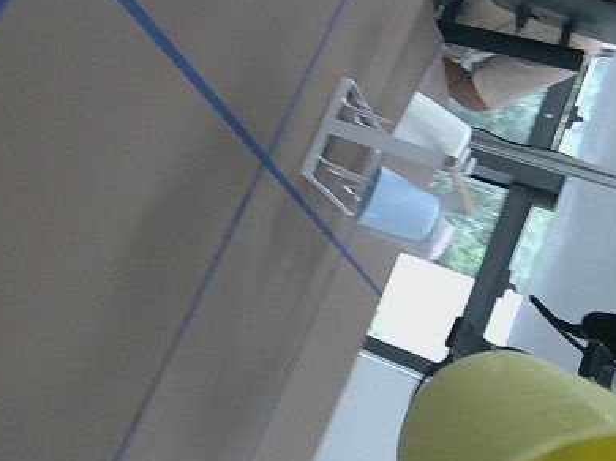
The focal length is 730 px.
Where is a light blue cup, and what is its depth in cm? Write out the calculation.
Position in the image: (397, 201)
Edge pixels: (368, 193), (436, 223)
Size in the image = √((436 − 368)² + (223 − 193)²) = 74 px
Actual size ≈ 8.9 cm
Depth = focal length × actual size / size in the image = 730 × 8.9 / 74 = 87.8 cm
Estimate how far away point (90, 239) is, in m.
0.488
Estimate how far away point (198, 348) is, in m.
0.647
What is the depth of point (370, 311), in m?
1.023
